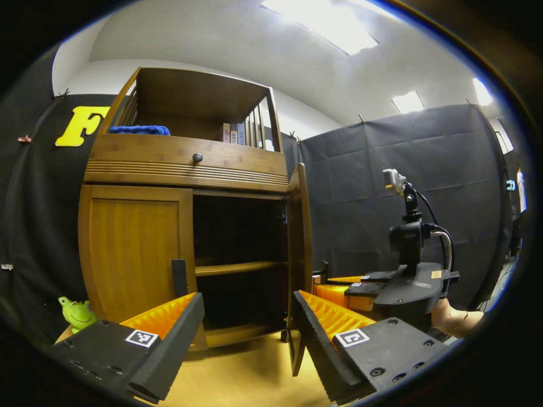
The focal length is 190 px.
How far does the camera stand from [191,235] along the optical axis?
38.4 centimetres

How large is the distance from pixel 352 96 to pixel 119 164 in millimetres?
3101

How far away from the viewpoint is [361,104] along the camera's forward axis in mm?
2393

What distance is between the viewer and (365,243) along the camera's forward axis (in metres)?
1.060

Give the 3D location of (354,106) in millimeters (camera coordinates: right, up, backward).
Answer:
(1431, 1797, -2487)

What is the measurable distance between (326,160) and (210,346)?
1.459m

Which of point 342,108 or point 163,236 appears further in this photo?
point 342,108

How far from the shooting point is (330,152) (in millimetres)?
1361

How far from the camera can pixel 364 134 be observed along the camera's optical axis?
3.816ft

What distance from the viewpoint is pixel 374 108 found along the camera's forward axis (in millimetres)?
2399

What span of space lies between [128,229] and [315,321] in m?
0.392

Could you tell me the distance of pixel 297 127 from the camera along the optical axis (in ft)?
7.303

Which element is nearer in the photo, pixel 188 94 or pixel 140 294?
pixel 140 294

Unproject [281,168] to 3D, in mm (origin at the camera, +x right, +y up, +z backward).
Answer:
(34, 121, -565)

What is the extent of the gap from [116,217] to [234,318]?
2.004 ft

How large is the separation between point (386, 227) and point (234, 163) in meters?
0.990

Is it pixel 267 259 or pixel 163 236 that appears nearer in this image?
pixel 163 236

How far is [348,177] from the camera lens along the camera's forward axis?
1227mm

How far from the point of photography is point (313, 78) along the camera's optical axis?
6.528 feet

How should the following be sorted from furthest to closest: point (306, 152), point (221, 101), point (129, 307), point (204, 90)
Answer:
point (306, 152), point (221, 101), point (204, 90), point (129, 307)

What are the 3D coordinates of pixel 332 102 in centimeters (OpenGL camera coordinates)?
(104.1, 182.0, -248.0)

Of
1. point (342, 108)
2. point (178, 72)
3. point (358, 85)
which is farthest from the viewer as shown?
point (342, 108)

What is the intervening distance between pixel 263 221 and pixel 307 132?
2.080m
